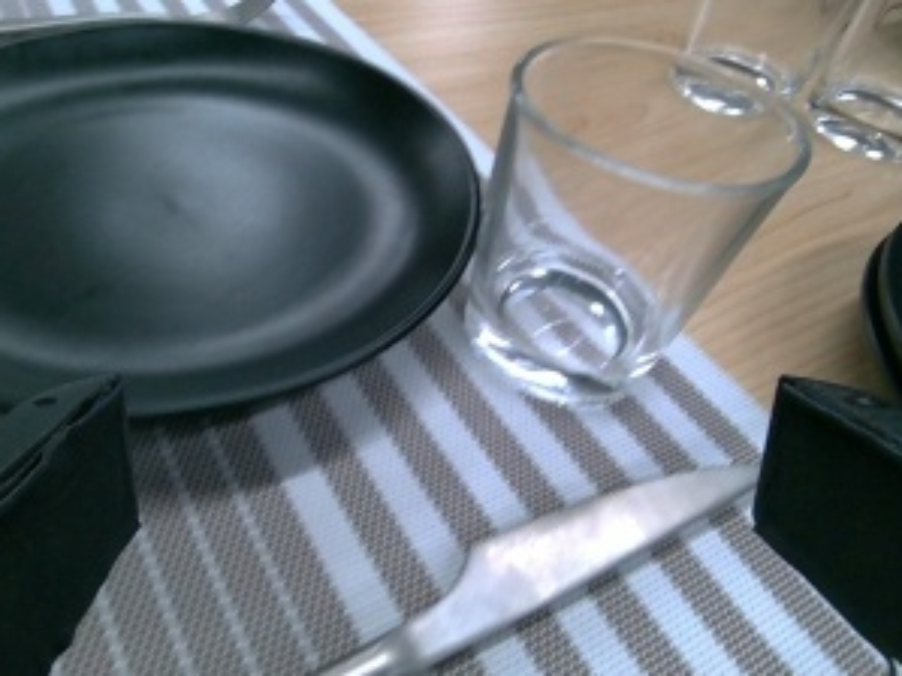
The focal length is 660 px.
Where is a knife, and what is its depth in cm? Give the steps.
Location: (535, 562)
Endpoints: (470, 557), (507, 626)
Apparent size = √((507 − 470)² + (626 − 557)²) = 78 px
Actual size ≈ 1.8 cm
Depth = focal length × actual size / apparent size = 660 × 1.8 / 78 = 15.2 cm
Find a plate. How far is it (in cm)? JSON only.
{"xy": [158, 203], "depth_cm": 23.8}
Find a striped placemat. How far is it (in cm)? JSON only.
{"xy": [321, 502], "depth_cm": 17.5}
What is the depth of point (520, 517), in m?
0.179
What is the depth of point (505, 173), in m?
0.175
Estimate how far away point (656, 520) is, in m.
0.179
